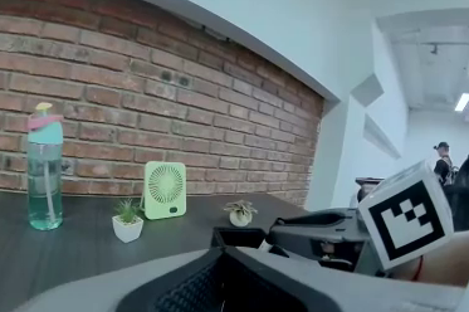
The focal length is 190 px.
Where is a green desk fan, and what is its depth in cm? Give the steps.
Location: (161, 189)
Edge pixels: (143, 190), (185, 190)
Apparent size = 185 − 143 = 42 px
True size ≈ 12.6 cm
Distance = focal length × true size ÷ apparent size = 190 × 12.6 ÷ 42 = 57.0 cm
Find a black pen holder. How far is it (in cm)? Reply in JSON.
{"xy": [238, 239], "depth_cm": 29.4}
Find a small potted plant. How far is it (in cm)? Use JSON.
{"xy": [128, 222], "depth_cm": 38.2}
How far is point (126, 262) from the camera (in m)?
0.313
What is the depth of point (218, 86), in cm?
77.2
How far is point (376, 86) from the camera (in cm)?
112.8
